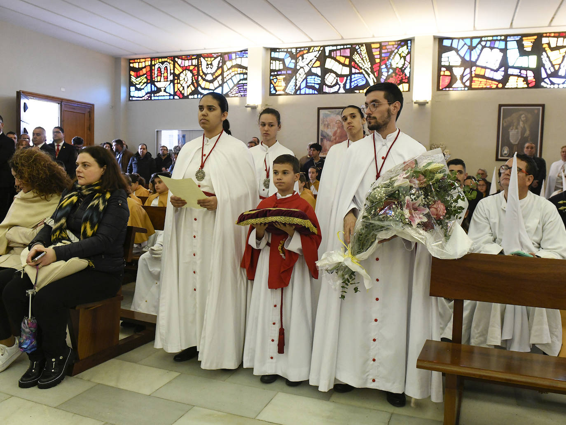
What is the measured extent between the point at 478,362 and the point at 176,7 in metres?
9.64

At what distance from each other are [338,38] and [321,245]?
9.58 m

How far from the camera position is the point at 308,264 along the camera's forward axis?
3.37m

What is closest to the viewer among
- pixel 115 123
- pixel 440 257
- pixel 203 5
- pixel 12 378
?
pixel 440 257

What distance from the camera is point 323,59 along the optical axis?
12.4m

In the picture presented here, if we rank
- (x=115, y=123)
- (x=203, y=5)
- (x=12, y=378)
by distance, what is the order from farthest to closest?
(x=115, y=123) → (x=203, y=5) → (x=12, y=378)

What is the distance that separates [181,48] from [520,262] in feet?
41.0

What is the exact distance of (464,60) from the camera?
1137 centimetres

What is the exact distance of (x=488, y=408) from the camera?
320cm

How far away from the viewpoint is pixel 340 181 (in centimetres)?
342

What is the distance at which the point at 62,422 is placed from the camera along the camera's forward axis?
2891 mm

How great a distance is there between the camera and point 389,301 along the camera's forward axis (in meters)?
3.17

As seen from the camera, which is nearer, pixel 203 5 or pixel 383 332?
pixel 383 332

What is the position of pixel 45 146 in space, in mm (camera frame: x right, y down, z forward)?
(-4381, -1210, 9078)

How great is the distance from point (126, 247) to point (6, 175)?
15.5ft

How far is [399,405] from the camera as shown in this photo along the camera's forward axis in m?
3.15

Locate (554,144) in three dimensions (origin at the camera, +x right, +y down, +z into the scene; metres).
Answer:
(6.02, -1.50, 10.89)

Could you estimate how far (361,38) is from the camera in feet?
39.0

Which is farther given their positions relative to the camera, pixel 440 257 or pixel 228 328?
pixel 228 328

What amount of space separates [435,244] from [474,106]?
967 cm

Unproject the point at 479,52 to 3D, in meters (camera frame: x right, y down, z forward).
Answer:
(4.50, -3.66, 11.23)

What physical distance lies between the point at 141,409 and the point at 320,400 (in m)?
1.13

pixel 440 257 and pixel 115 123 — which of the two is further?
pixel 115 123
